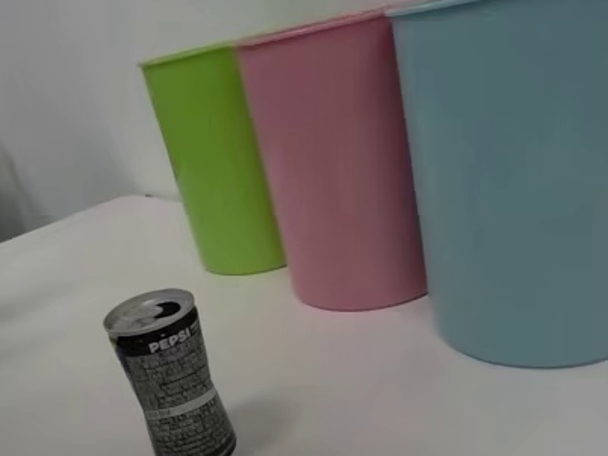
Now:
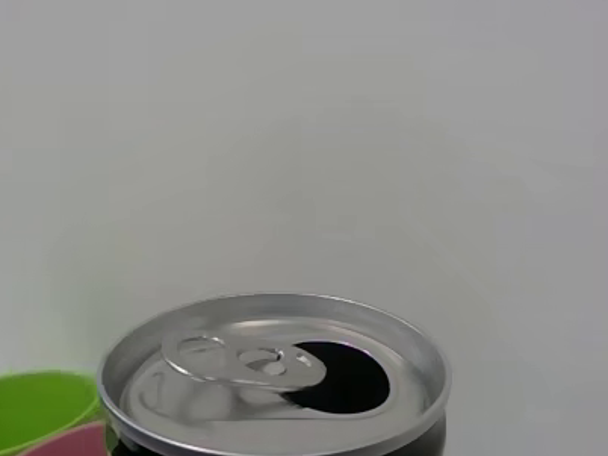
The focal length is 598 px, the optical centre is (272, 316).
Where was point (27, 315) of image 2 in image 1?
[211, 7]
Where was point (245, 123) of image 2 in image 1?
out of view
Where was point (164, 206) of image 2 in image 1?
out of view
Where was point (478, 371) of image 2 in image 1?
out of view
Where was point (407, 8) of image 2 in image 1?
out of view
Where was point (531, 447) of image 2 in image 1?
out of view
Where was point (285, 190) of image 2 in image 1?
out of view
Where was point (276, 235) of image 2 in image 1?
out of view
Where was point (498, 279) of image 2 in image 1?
out of view
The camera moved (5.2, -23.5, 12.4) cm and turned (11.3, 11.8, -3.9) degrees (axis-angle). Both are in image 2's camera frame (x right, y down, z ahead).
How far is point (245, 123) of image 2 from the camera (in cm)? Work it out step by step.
In image 1: out of view, so can't triangulate
Depth by eye ≈ 36.9 cm
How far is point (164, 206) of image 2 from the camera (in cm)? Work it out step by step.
In image 1: out of view, so can't triangulate
Depth by eye ≈ 43.5 cm
